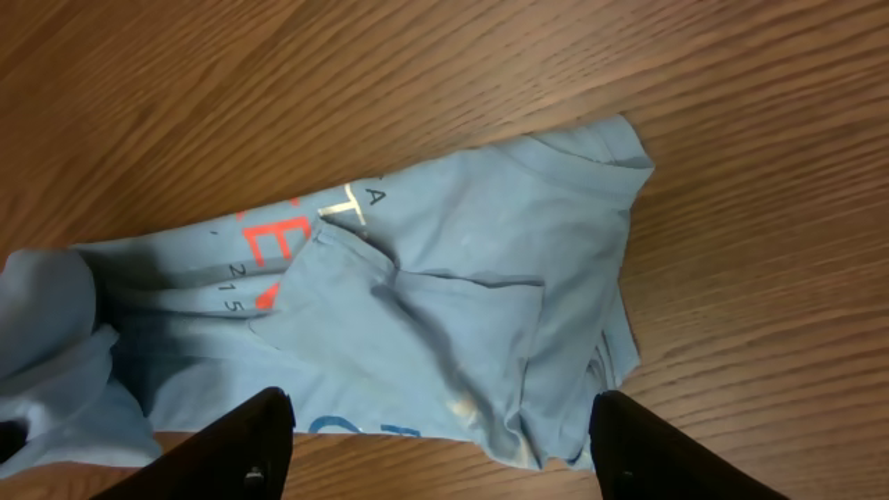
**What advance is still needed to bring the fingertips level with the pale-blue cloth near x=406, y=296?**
about 18.7 cm

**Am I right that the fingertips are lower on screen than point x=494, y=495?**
no

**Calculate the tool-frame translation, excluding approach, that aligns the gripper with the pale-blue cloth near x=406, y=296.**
left by 2.4 cm, down by 8.2 cm

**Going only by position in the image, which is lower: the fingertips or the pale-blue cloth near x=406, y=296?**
the fingertips

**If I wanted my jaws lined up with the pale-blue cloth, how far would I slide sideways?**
left by 2.4 cm

